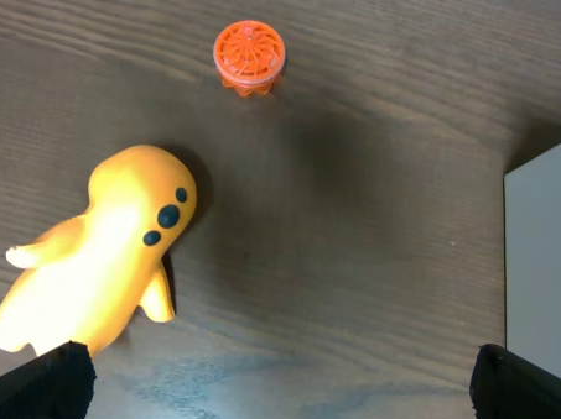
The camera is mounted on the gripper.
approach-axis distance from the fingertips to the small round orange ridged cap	0.245 m.
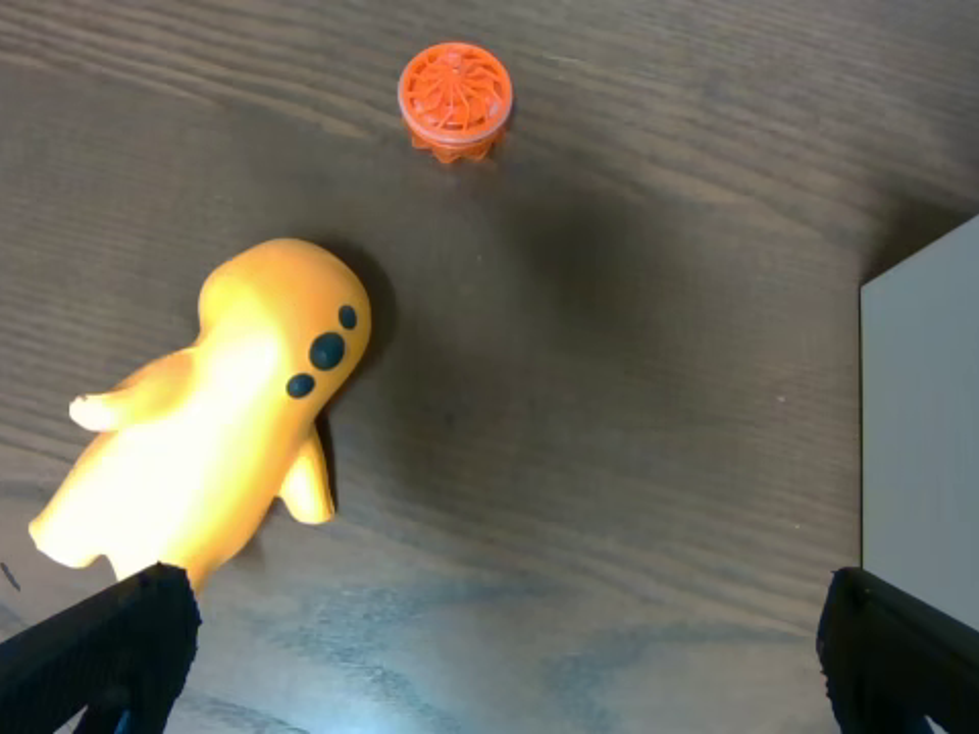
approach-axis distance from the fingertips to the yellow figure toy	0.113 m.
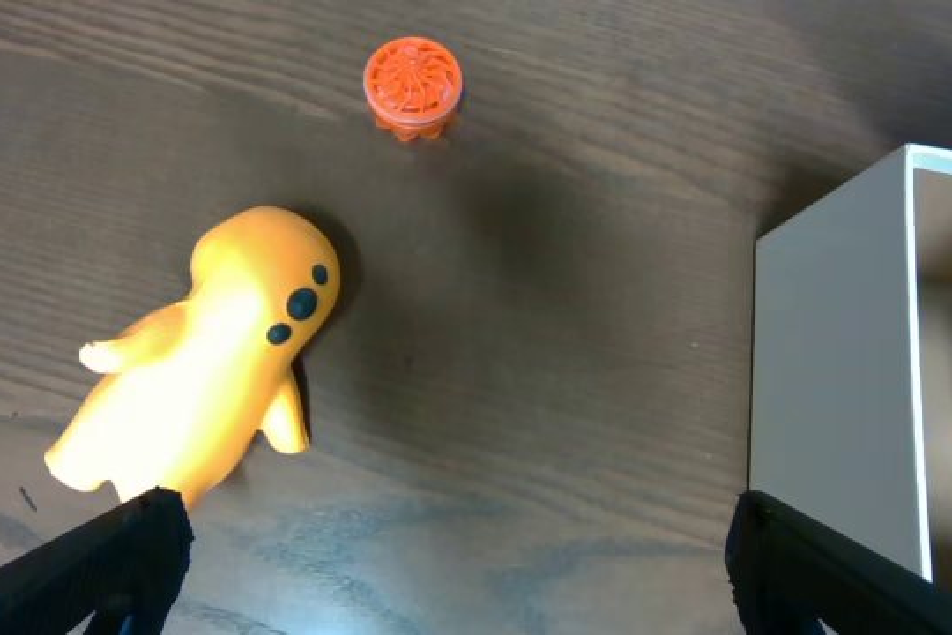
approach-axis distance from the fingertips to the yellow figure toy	0.113 m.
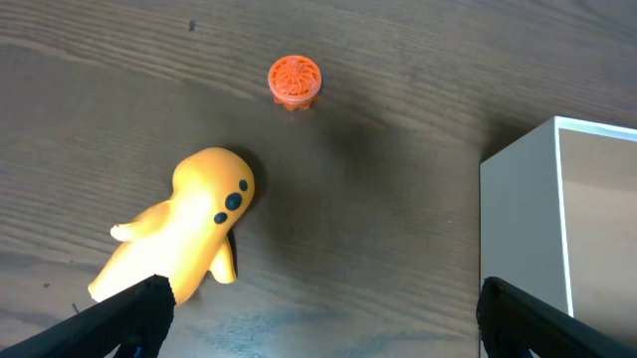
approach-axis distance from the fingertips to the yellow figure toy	0.109 m.
